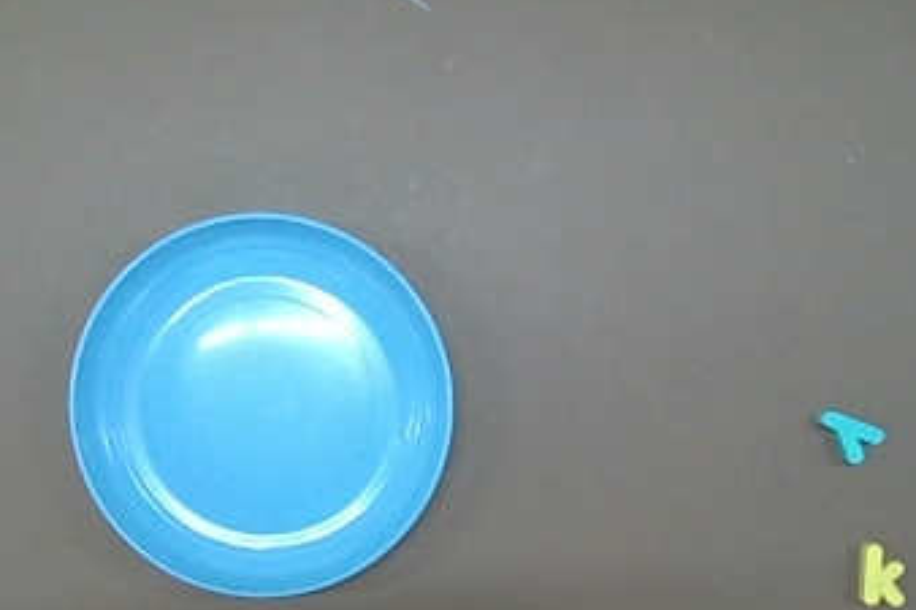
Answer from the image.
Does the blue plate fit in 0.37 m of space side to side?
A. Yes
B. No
A
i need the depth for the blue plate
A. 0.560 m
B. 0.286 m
A
